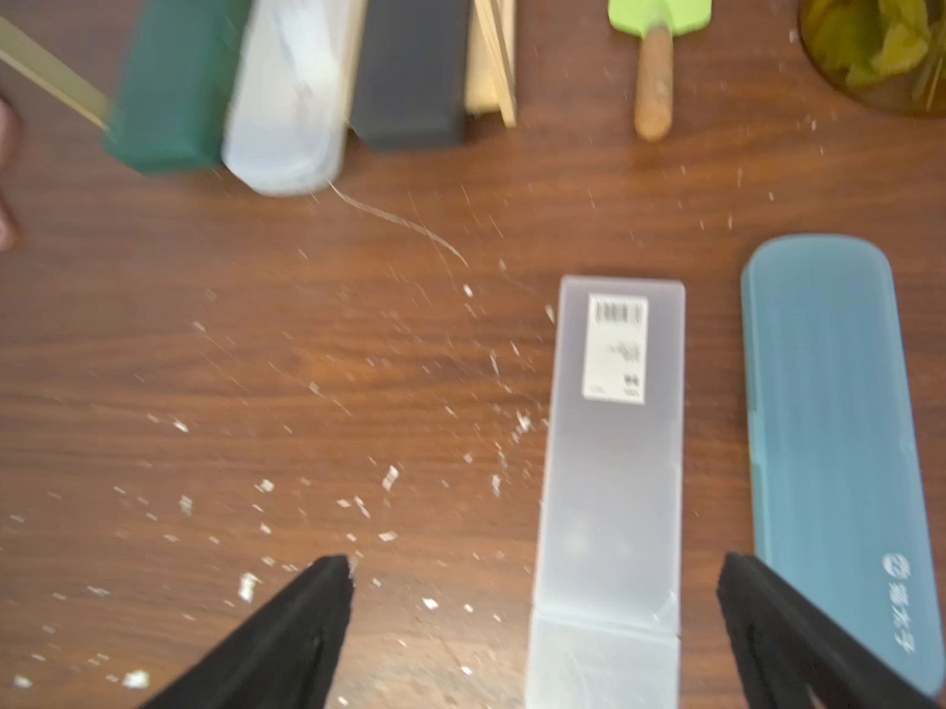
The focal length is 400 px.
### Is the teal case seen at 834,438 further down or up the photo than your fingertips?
In the photo, the teal case seen at 834,438 appears further up.

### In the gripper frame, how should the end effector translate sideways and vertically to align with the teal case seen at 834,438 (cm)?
You'd move 16.4 centimeters to the right and 4.5 centimeters down.

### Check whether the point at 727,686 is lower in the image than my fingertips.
Yes.

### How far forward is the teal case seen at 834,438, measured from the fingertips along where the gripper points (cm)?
Close to 11.0 centimeters.

